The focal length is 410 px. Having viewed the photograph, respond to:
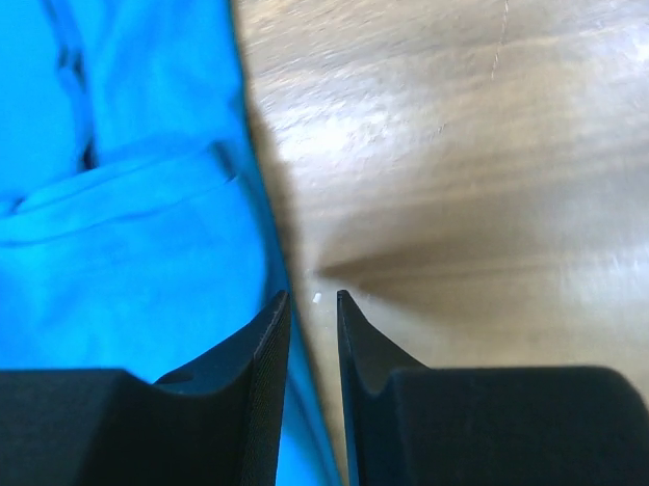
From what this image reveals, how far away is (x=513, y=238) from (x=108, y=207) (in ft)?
0.551

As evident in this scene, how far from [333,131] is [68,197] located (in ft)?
0.447

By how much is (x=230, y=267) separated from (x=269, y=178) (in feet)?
0.151

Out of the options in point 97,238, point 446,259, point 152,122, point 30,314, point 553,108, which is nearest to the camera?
point 553,108

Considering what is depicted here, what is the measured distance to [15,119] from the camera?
0.611ft

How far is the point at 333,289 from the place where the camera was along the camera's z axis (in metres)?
0.155

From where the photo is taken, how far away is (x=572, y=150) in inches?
4.36

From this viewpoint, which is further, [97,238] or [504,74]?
[97,238]

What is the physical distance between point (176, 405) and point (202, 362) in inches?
1.66

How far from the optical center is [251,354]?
8.9 centimetres

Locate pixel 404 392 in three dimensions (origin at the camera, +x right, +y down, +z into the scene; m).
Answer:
(0.007, 0.014, 0.037)

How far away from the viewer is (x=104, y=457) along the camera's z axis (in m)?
0.036

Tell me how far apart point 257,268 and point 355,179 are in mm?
57

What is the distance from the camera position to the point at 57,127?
0.588 ft

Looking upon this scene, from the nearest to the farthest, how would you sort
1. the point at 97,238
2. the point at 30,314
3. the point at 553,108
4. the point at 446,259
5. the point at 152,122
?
1. the point at 553,108
2. the point at 446,259
3. the point at 152,122
4. the point at 97,238
5. the point at 30,314

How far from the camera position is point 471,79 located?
11.5cm

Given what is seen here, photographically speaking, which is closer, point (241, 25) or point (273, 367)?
point (273, 367)

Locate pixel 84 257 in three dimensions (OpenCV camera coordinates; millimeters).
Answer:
(-118, 7, 200)

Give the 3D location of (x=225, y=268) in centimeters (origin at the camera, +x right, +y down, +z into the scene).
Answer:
(-4.2, 1.1, 17.5)

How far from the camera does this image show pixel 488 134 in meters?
0.118

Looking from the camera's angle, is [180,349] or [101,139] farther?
[180,349]

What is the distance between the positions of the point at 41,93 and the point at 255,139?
0.342ft

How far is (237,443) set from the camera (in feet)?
0.231
